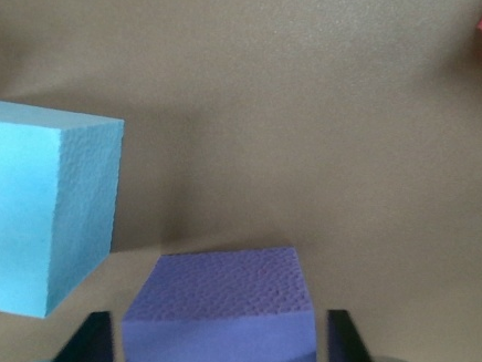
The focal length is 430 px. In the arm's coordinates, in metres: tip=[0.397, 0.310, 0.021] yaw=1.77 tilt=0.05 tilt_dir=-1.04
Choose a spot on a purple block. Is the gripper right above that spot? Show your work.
Purple block: at (220, 344)
Spot straight below the gripper: (220, 323)
Error right in the picture ≈ 0.004 m
Error up in the picture ≈ 0.013 m, ignoring height (the point only appears below the landing spot because of the viewpoint)
Picture right, in the arm's axes = (cos(yaw), sin(yaw)) = (cos(1.77), sin(1.77)) = (-0.198, 0.980)
Picture up, in the arm's axes = (-sin(yaw), cos(yaw)) = (-0.980, -0.198)
Move = error right · picture right + error up · picture up = 0.004 · (-0.198, 0.980) + 0.013 · (-0.980, -0.198) = (-0.014, 0.001) m
Target = tip + move = (0.397, 0.310) + (-0.014, 0.001) = (0.383, 0.311) m
Length of the move = √((-0.014)² + 0.001²) = 0.014 m
Lined up (within 0.02 m)? 0.014 < 0.02, so yes
